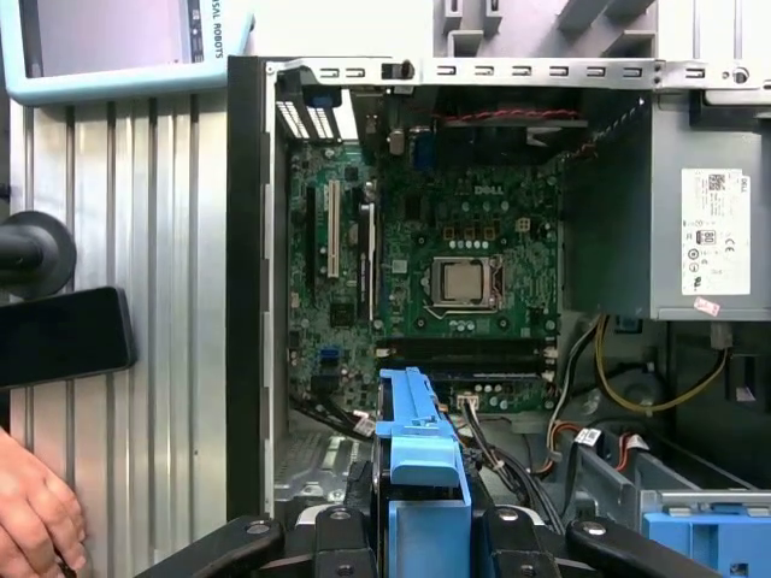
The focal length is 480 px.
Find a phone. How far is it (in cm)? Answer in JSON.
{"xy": [70, 336], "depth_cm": 43.9}
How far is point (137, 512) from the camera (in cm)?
45.1
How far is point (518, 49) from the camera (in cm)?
43.8
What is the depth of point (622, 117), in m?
0.328
